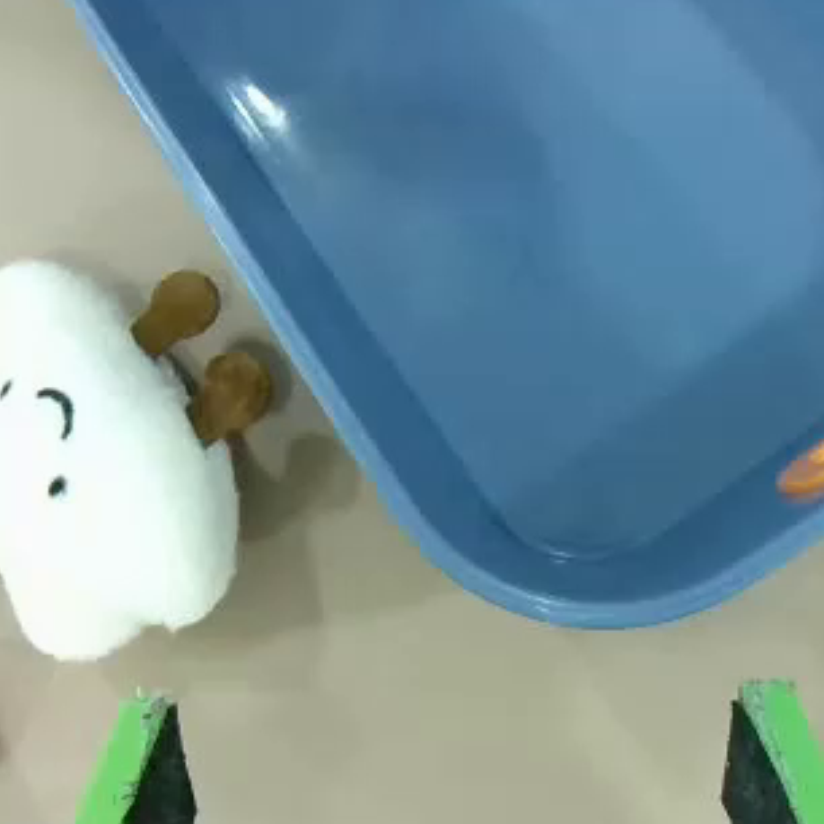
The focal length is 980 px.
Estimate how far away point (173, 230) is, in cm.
26.1
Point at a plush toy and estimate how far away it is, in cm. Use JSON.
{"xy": [95, 477], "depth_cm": 20.8}
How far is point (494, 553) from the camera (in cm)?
17.0
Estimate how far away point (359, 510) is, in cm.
24.6
